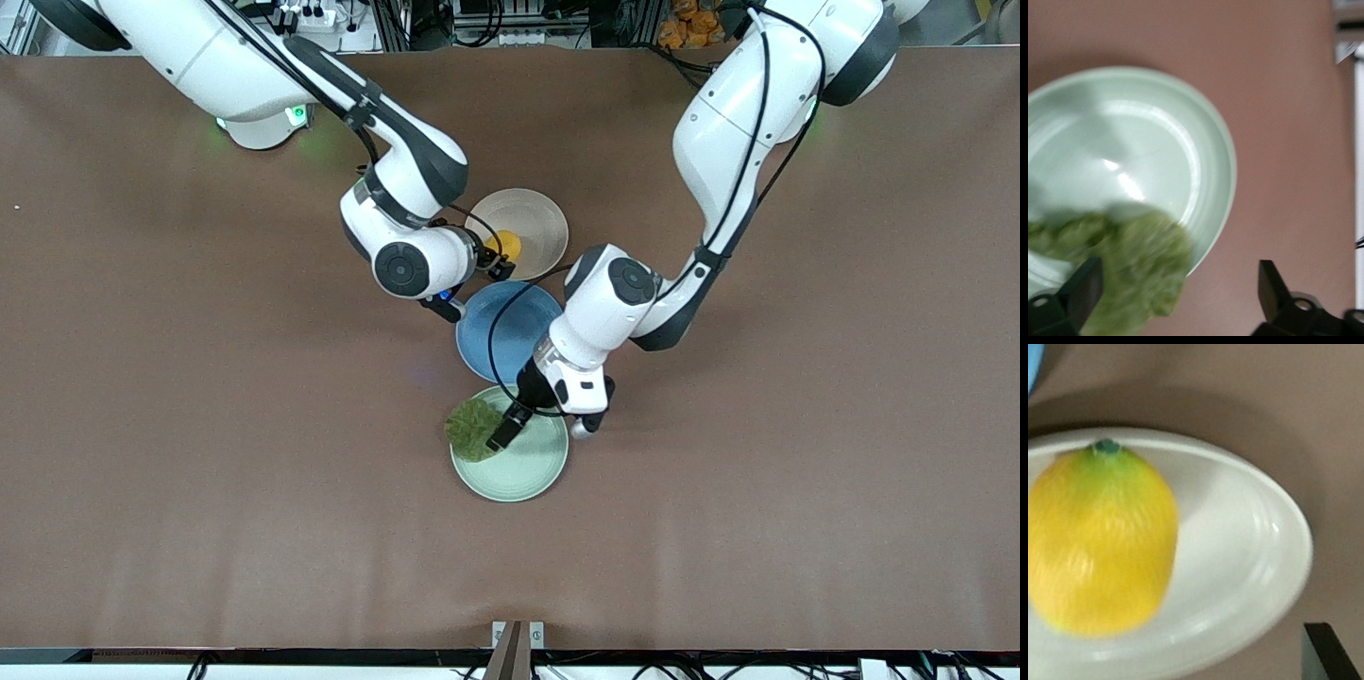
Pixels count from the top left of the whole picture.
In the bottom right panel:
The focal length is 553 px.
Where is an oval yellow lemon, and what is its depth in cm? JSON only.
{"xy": [1101, 538], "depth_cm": 20.5}
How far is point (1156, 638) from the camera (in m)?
0.328
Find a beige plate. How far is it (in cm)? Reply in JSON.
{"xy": [1245, 556], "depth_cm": 28.9}
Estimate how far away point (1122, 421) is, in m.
0.235
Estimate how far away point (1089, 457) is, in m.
0.214
